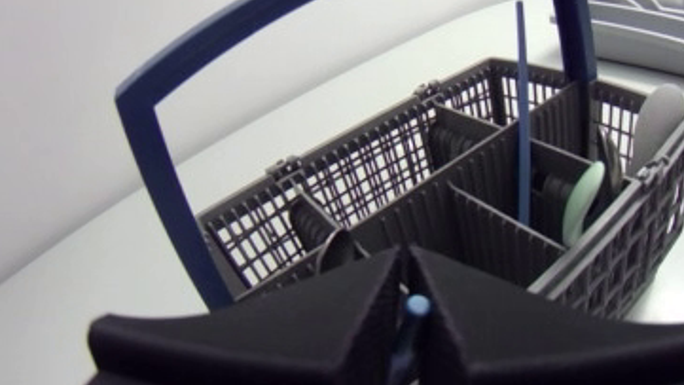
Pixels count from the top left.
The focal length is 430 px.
- In this picture, how far from the camera is the pale spoon seen at (662, 124) (meters)?
- Roughly 0.154 m
- What's the range from the camera to the thin dark blue utensil seen at (522, 105) (meters)?
- Roughly 0.186 m
- which is deeper pixel (186, 279) or pixel (256, 173)
- Pixel (256, 173)
- Estimate how far from the lens pixel (143, 173) is. [meters]
- Roughly 0.113 m
